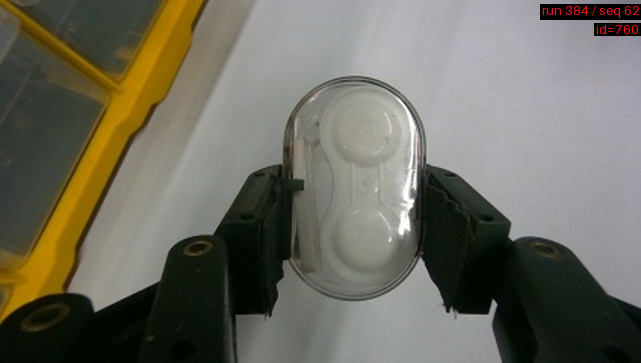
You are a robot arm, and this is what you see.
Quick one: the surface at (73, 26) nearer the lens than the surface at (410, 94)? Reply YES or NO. YES
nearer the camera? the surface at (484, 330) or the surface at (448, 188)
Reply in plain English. Depth-wise, of the surface at (484, 330) and the surface at (448, 188), the nearer is the surface at (448, 188).
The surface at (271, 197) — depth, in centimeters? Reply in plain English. Relative to the camera, the surface at (271, 197) sits at a depth of 8.0 cm.
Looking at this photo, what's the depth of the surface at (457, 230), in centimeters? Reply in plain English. The surface at (457, 230) lies at roughly 7.0 cm from the camera.
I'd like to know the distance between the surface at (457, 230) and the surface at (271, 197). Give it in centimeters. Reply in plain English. The surface at (271, 197) lies at a distance from the surface at (457, 230) of about 4.3 cm.
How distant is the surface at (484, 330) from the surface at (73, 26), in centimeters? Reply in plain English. From the surface at (73, 26) to the surface at (484, 330) it is 26.8 cm.
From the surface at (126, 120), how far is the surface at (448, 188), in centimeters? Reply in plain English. Measured point to point, the surface at (126, 120) and the surface at (448, 188) are 20.2 cm apart.
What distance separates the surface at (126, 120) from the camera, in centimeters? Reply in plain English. The depth at the surface at (126, 120) is 20.5 cm.
